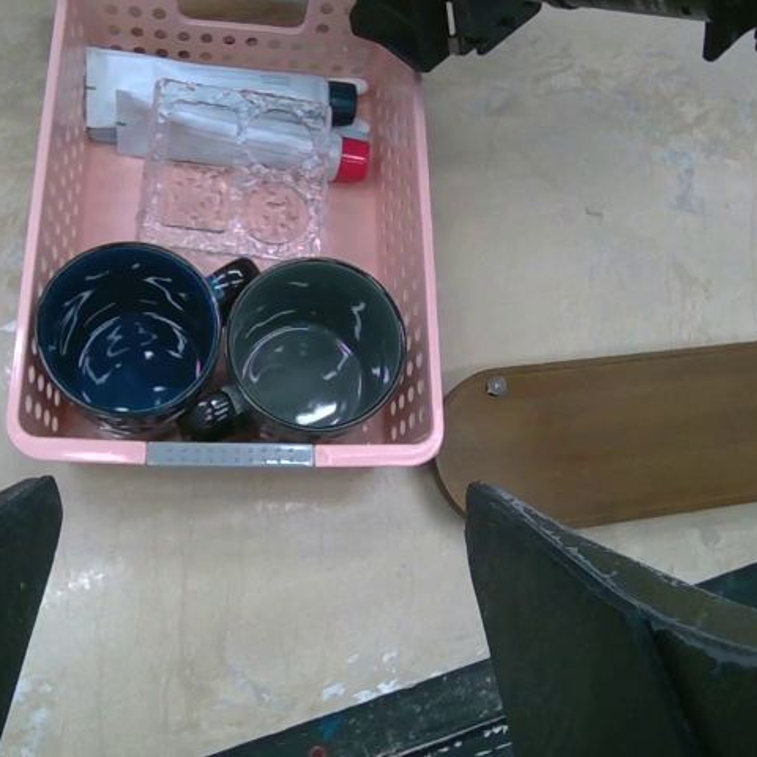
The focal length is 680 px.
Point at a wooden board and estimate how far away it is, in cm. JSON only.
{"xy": [631, 437], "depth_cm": 41.3}
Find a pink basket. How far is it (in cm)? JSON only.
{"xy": [87, 180], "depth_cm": 44.0}
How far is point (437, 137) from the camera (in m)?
0.486
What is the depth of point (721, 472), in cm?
41.5
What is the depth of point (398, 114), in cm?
42.0
